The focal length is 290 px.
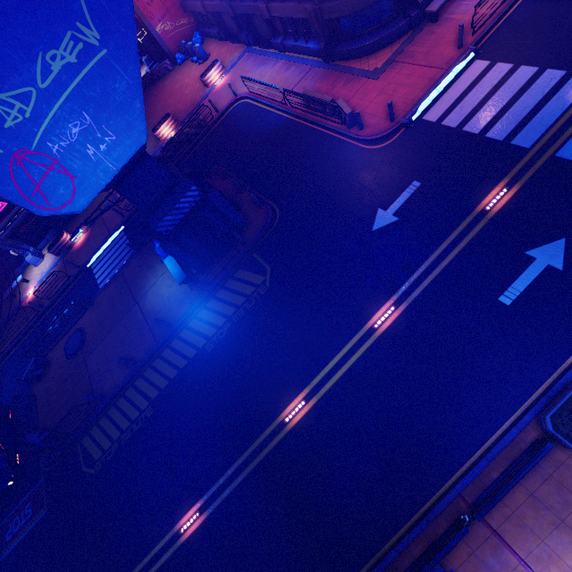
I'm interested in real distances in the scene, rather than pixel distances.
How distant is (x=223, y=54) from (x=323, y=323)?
89.5 ft

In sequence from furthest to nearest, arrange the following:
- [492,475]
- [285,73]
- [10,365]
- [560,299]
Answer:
[10,365], [285,73], [560,299], [492,475]

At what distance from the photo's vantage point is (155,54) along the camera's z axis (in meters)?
30.2

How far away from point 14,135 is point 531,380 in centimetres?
1575

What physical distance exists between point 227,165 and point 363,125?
9282mm

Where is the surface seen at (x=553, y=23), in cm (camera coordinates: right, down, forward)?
(1192, -1168, 1273)

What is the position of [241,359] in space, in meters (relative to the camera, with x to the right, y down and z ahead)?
(-2.06, 3.44, 13.34)

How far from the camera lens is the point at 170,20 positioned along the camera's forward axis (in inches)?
1094

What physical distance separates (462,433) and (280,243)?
10.8 metres

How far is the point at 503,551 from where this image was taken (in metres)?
7.45

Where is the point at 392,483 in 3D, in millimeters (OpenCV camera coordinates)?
(3419, 6309, 9156)

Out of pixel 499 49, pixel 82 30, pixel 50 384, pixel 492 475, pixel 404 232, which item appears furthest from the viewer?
pixel 50 384

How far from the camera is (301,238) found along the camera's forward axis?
14453 mm

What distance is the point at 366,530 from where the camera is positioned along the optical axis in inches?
354

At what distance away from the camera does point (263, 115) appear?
19938mm

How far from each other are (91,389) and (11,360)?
11748mm

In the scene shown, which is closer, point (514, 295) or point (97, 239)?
point (514, 295)

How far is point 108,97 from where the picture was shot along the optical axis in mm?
7848

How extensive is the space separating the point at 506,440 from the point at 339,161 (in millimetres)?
13598

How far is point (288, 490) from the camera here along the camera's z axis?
10414 mm

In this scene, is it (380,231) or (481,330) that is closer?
(481,330)

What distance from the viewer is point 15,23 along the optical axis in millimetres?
6230

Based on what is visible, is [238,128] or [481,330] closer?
[481,330]
